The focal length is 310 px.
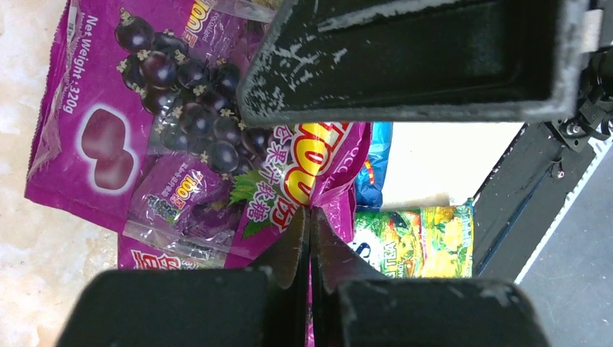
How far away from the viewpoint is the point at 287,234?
0.355 ft

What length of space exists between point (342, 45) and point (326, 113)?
0.017m

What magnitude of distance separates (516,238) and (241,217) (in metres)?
0.352

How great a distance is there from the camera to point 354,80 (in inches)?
3.07

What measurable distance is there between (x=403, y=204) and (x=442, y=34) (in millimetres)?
259

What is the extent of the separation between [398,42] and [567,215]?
44.2 centimetres

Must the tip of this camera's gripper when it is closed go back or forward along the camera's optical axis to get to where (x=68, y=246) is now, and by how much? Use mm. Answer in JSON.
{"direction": "forward", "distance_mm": 73}

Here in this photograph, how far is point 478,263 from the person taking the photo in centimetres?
35.0

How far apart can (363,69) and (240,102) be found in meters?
0.038

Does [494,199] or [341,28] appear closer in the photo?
[341,28]

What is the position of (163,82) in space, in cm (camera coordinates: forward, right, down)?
(13.1, -6.3, -3.8)

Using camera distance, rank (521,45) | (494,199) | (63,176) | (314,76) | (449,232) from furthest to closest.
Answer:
(494,199), (449,232), (63,176), (314,76), (521,45)

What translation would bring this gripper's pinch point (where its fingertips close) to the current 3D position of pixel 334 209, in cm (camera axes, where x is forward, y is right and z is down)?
(1.0, 1.1, -0.1)

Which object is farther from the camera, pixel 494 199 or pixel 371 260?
pixel 494 199

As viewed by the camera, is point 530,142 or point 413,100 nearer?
point 413,100

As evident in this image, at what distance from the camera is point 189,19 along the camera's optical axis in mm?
134

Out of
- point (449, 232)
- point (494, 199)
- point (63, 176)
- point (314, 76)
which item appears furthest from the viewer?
point (494, 199)

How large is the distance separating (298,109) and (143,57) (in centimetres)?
8.5

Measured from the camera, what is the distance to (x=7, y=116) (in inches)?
7.92

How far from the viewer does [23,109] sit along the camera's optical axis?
0.203 m

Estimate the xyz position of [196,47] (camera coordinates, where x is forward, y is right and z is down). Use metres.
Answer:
(0.135, -0.050, -0.055)

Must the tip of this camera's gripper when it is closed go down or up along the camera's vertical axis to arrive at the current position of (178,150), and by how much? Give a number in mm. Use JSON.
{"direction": "up", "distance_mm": 30}

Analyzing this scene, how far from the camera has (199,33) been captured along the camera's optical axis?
135 mm

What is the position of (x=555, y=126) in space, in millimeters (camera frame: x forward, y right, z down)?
(352, 278, -53)

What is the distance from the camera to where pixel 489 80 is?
0.065 m

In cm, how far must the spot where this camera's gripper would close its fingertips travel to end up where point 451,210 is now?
20.5

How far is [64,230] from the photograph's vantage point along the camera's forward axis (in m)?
0.220
